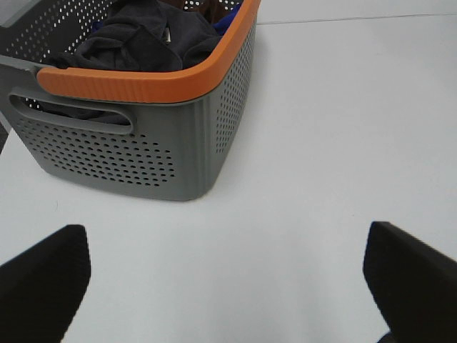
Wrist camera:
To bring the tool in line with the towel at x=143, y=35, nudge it left.
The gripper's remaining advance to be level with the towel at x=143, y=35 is 38.2 cm.
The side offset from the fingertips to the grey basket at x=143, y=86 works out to 6.1 cm left.
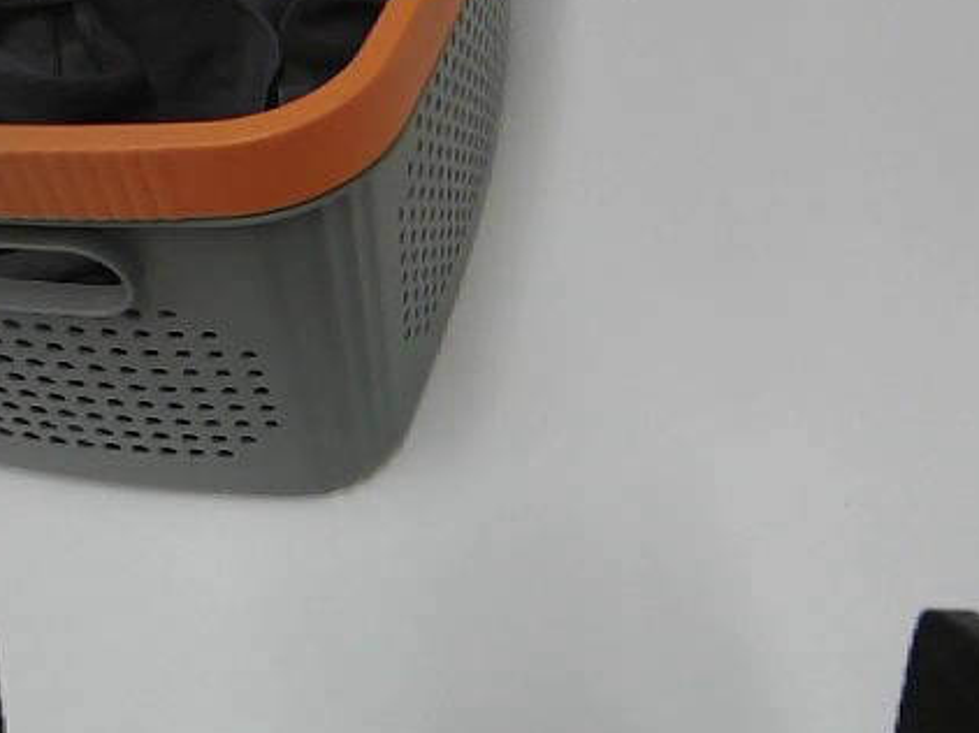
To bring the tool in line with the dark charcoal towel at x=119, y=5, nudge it left.
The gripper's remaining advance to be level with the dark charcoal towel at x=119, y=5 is 39.1 cm.
